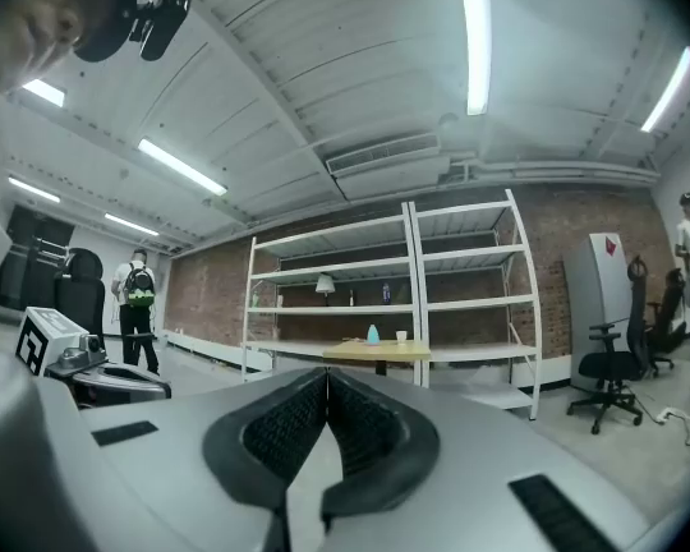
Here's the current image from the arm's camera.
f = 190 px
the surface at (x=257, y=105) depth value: 54.3 in.
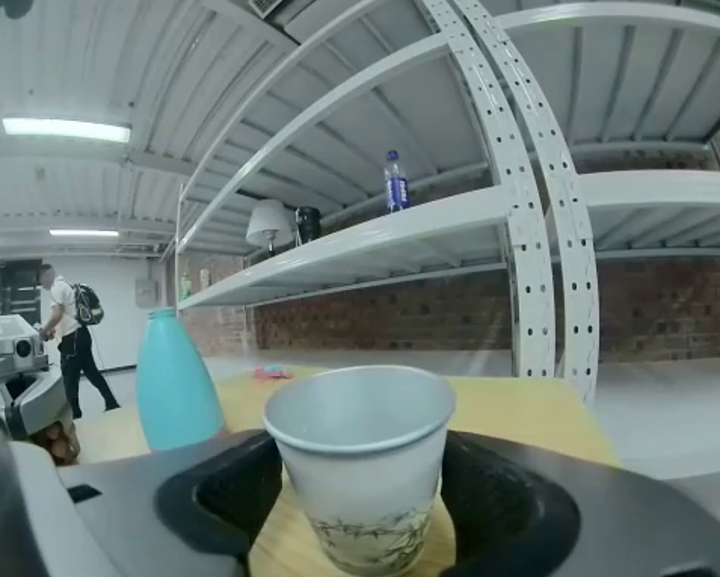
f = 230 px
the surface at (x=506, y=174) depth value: 11.6 in.
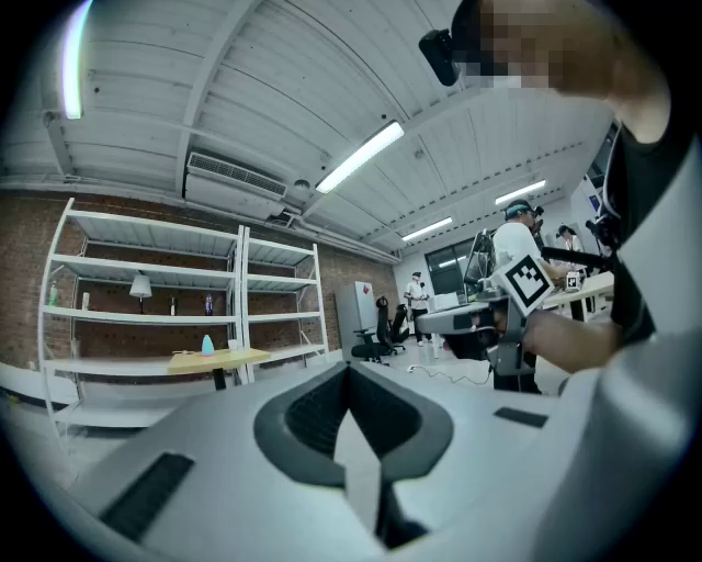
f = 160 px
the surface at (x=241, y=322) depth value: 53.6 in.
